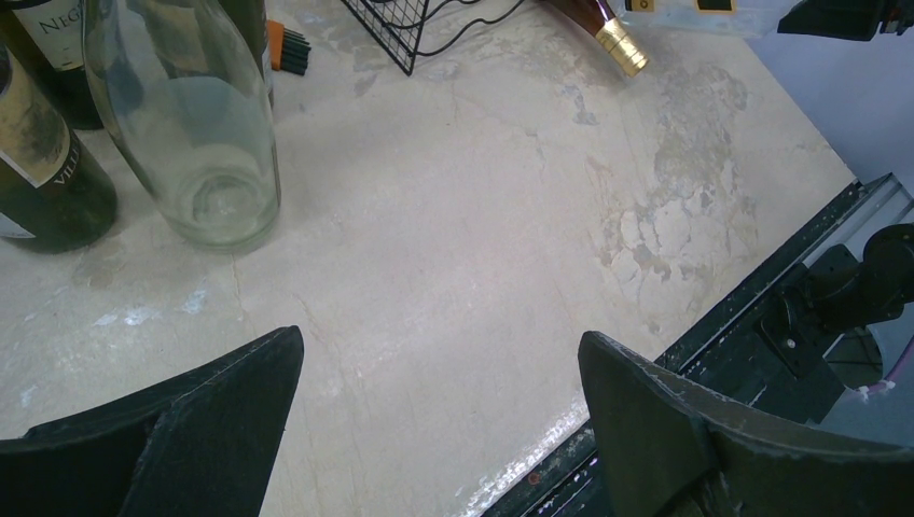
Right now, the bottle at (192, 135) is 17.3 centimetres from the gripper tips.
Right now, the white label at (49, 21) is 31.3 centimetres from the gripper tips.
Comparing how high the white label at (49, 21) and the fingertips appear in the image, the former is higher.
